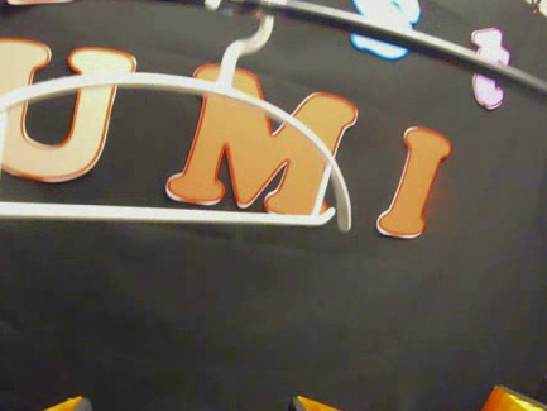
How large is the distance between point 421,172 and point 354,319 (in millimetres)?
339

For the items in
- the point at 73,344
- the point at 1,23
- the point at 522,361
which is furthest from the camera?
the point at 522,361

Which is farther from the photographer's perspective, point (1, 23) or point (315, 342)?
point (315, 342)

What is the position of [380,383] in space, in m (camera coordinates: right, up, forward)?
(0.265, -0.453, 0.826)

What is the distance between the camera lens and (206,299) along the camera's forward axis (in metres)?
0.68

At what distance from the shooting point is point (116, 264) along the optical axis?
2.052ft

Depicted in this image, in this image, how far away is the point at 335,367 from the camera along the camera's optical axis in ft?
2.57

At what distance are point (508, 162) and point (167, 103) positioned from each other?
0.71 metres

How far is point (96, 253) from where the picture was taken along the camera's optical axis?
61.3 centimetres

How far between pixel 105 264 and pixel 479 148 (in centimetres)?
75.7

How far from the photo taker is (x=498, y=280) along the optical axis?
0.84 m

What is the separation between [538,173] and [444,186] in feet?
0.97

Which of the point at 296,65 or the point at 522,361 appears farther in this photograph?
the point at 522,361

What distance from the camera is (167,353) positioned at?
2.292 feet

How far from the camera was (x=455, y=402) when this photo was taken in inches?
36.39

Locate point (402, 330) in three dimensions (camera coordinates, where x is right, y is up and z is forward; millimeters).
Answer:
(283, -291, 791)

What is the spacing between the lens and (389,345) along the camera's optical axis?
794 mm

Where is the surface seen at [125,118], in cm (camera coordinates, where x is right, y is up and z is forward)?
(-22.2, 15.5, 57.8)

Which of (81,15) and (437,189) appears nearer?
(81,15)

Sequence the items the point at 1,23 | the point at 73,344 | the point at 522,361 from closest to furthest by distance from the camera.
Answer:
1. the point at 1,23
2. the point at 73,344
3. the point at 522,361

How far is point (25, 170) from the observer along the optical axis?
1.765 feet

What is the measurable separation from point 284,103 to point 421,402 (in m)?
0.89

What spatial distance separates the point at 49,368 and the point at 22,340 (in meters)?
0.09
